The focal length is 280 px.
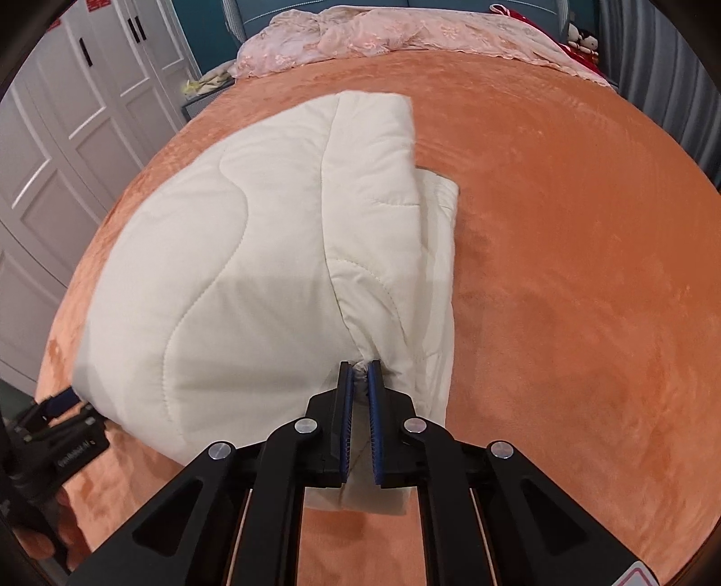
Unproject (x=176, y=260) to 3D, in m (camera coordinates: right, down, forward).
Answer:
(-0.091, -0.021, 0.114)

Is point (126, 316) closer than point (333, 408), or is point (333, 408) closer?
point (333, 408)

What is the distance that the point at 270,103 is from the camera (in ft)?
1.741

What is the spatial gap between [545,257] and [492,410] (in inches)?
5.34

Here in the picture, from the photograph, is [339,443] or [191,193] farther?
[191,193]

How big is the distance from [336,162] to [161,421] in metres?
0.152

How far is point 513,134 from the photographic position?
0.304m

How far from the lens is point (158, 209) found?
13.9 centimetres

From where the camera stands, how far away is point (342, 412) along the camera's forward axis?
8.2 cm

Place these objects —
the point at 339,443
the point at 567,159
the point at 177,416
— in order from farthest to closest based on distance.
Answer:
1. the point at 567,159
2. the point at 177,416
3. the point at 339,443

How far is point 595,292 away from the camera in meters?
0.172

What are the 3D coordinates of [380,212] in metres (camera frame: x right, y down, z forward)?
(0.008, -0.040, 0.120)

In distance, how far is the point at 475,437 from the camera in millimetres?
145

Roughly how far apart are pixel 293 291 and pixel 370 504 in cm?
9.5

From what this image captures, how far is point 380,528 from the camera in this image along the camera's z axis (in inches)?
4.99

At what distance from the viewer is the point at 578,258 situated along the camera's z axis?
19.1 cm

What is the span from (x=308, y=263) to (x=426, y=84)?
22.92 inches

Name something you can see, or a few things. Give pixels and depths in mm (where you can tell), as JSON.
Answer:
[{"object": "grey curtain", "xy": [671, 81]}, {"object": "teal headboard", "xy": [259, 7]}, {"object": "quilt", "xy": [216, 270], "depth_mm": 110}, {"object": "pink lace spread", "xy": [405, 35]}]
